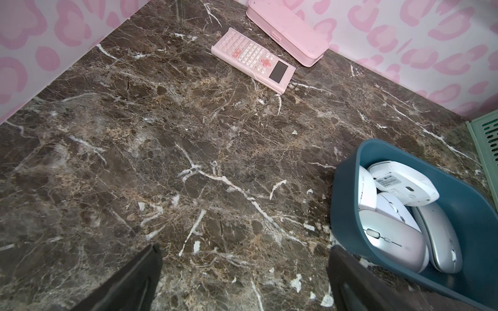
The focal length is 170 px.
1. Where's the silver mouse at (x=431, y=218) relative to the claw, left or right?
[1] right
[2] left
1
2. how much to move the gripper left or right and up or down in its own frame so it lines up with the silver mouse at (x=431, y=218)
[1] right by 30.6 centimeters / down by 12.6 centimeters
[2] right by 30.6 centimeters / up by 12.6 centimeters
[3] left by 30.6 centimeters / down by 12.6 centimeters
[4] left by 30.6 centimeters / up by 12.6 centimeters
1
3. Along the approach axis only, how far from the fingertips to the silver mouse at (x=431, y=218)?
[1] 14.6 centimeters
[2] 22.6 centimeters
1
